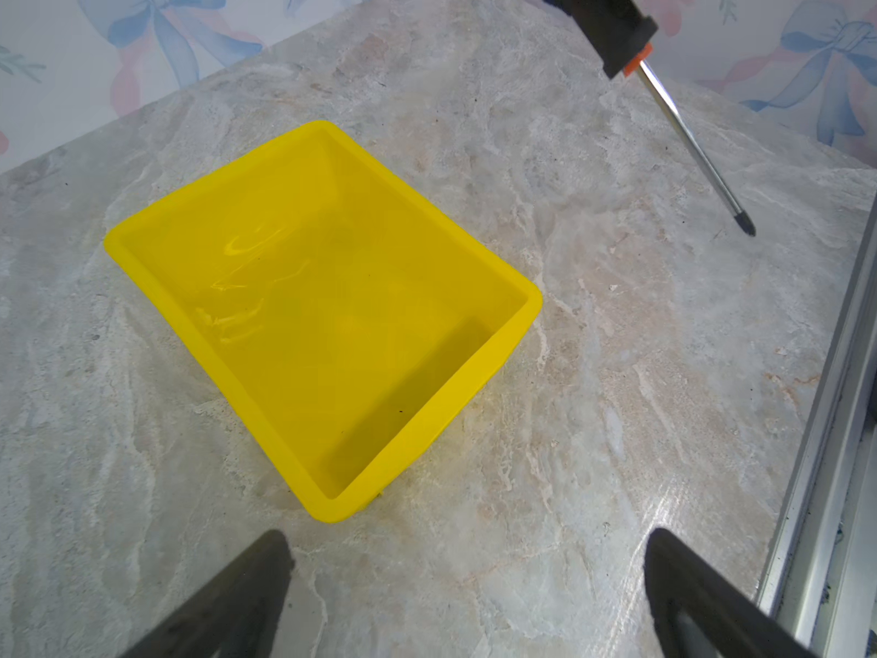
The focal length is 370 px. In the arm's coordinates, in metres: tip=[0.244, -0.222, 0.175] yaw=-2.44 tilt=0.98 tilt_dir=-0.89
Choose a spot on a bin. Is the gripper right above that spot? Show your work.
Bin: pixel (120, 244)
Spot straight below the gripper: (456, 555)
Error right in the picture ≈ -0.219 m
Error up in the picture ≈ 0.163 m
Picture right, in the arm's axes = (cos(yaw), sin(yaw)) = (cos(-2.44), sin(-2.44)) = (-0.764, -0.645)
Picture up, in the arm's axes = (-sin(yaw), cos(yaw)) = (0.645, -0.764)
Move = error right × picture right + error up × picture up = -0.219 × (-0.764, -0.645) + 0.163 × (0.645, -0.764) = (0.272, 0.017) m
Goal = tip + move = (0.244, -0.222) + (0.272, 0.017) = (0.516, -0.205) m
Length of the move = √(0.272² + 0.017²) = 0.273 m
Lined up (within 0.02 m)? 0.273 ≥ 0.02, so no
